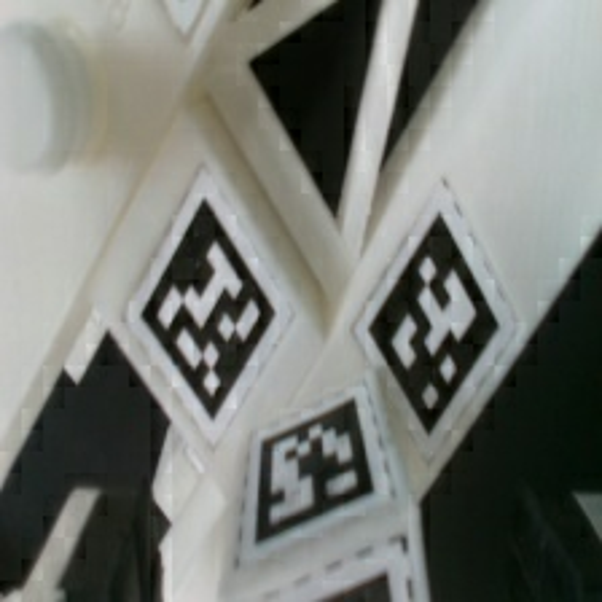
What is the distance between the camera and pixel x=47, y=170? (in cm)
About 6.8 cm
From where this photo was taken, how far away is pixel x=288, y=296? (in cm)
About 8.6 cm
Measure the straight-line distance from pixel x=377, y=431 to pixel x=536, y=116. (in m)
About 0.046 m
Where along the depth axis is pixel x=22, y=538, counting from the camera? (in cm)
About 20.1 cm
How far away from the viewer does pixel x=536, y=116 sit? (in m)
About 0.081 m
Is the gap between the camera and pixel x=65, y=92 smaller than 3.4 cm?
No
